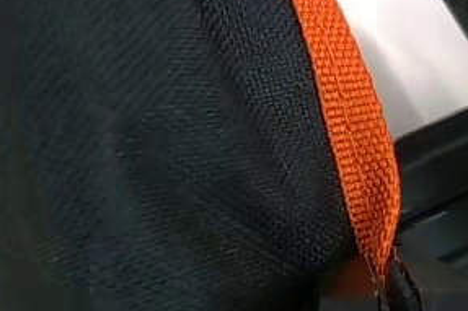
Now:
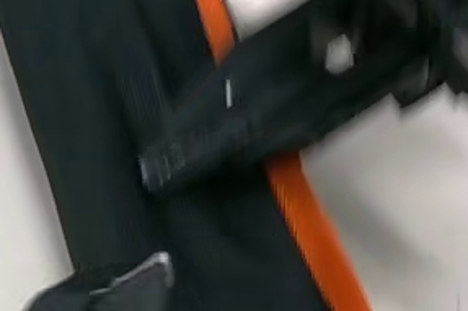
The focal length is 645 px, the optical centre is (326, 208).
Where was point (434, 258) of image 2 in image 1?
hidden
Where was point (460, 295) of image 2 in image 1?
out of view
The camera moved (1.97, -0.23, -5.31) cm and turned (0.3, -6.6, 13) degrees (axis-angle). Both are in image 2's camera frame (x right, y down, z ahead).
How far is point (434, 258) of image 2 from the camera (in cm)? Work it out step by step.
In image 1: hidden, so can't triangulate
Depth by eye ≈ 19.9 cm
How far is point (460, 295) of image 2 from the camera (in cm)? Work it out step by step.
In image 1: out of view, so can't triangulate
Depth by eye ≈ 19.4 cm
